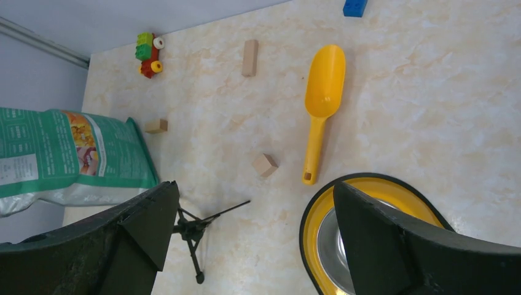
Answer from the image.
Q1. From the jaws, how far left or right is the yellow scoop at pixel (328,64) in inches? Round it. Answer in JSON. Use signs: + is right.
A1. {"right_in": 4}

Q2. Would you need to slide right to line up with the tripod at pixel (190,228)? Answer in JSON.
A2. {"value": false}

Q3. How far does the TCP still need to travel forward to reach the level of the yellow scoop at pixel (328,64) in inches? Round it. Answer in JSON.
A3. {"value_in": 12}

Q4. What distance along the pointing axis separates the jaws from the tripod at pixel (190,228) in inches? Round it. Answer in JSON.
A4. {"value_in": 5}

